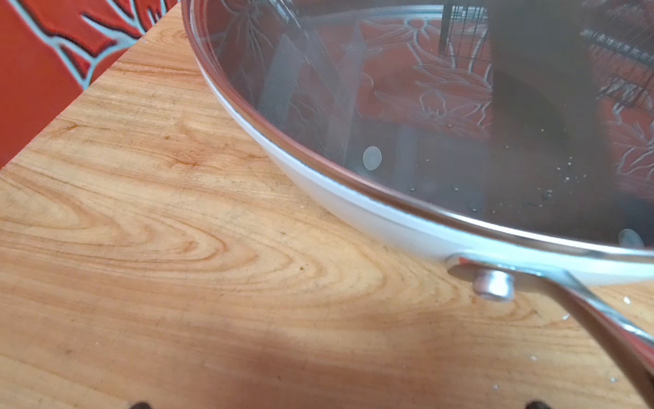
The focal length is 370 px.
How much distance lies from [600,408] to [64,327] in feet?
0.776

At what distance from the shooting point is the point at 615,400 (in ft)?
0.480

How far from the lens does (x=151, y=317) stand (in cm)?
17.5

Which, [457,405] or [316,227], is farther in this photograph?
[316,227]

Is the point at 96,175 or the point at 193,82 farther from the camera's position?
the point at 193,82

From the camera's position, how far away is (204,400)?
0.499 ft

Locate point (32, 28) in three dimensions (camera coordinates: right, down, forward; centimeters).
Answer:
(-22.3, -12.4, 28.7)

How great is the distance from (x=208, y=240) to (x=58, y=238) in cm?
8.2

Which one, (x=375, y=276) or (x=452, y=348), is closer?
(x=452, y=348)

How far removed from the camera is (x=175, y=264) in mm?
191

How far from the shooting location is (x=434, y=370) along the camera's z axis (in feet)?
0.513

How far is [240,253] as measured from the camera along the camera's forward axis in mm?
194

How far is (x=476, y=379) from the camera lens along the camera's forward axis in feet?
0.503

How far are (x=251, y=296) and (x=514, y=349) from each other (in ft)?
0.406

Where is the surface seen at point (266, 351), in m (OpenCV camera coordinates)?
(-0.027, 0.062, 0.163)

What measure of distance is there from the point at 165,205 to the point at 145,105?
9.6 centimetres

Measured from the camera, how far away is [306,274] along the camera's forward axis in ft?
0.609
